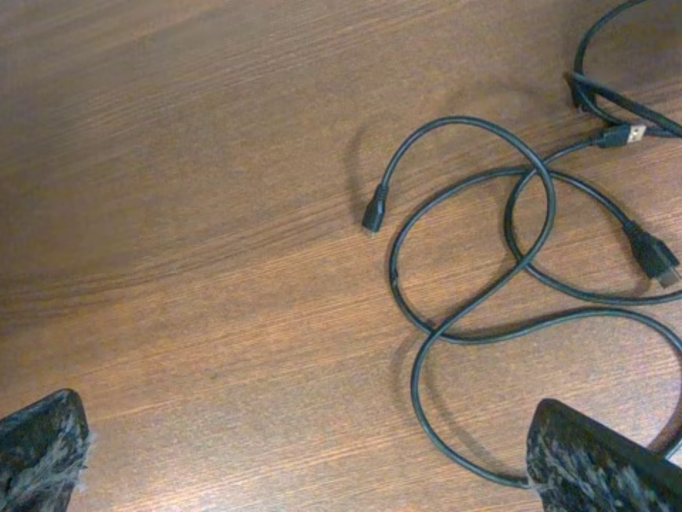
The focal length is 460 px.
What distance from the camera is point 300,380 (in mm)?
369

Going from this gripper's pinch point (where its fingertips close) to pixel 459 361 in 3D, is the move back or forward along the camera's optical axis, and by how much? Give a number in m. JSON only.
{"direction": "forward", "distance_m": 0.257}

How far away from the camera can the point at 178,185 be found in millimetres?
429

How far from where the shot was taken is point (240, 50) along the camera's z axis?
45.3 centimetres

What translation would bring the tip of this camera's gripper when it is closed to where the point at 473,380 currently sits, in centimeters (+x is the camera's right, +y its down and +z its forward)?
(10.4, 5.9, 25.3)

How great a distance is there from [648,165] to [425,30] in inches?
8.54

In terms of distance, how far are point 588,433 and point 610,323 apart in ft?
0.99

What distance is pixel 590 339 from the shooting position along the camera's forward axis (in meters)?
0.34

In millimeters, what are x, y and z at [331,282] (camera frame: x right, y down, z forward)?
(-8, 22, 383)

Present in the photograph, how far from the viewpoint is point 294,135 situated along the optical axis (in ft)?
1.38

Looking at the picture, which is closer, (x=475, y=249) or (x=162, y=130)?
(x=475, y=249)

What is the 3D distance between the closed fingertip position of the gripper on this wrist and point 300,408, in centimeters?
28.3

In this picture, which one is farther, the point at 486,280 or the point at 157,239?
the point at 157,239

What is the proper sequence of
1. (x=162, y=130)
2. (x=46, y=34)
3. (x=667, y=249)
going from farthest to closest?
1. (x=46, y=34)
2. (x=162, y=130)
3. (x=667, y=249)

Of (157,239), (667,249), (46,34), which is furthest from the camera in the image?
(46,34)

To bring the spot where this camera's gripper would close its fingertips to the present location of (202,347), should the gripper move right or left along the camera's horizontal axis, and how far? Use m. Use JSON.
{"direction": "left", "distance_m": 0.112}

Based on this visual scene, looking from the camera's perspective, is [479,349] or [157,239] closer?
[479,349]

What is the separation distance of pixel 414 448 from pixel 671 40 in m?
0.38

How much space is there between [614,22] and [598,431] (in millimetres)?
427

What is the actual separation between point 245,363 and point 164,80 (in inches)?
11.73

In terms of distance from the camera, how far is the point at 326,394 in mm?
363

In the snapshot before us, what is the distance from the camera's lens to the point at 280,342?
0.38 meters

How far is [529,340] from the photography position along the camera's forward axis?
13.70 inches

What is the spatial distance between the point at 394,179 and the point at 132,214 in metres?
0.25

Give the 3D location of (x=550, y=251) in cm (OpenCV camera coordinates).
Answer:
(16.0, -0.4, 36.0)

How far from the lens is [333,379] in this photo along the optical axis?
14.35 inches

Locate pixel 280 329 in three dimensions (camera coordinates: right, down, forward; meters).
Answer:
(-0.050, 0.061, 0.381)
